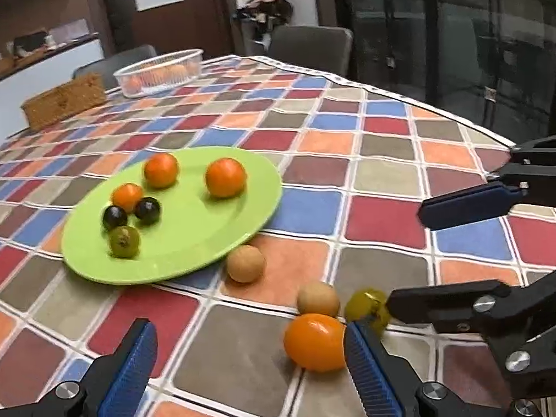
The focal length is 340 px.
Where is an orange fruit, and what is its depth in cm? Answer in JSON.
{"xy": [314, 338], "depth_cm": 16.6}
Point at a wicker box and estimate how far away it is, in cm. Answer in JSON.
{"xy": [81, 95], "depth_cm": 83.9}
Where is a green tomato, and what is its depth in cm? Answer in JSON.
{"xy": [369, 301], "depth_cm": 18.2}
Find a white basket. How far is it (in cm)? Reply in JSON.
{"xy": [164, 72], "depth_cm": 79.5}
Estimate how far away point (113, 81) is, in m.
1.142
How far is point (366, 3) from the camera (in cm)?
146.8
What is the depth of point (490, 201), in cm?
13.5
